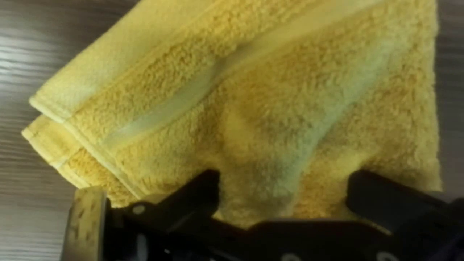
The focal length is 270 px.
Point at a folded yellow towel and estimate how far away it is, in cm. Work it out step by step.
Position in the image: (261, 101)
Edge pixels: (41, 113), (435, 113)
Span in pixels = 435 - 41 = 394 px
True span ~ 17.6 cm
Distance from the camera = focal length * true span / span in pixels = 270 * 17.6 / 394 = 12.1 cm
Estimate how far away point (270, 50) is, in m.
0.116
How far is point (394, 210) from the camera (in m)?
0.110
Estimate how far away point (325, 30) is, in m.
0.108
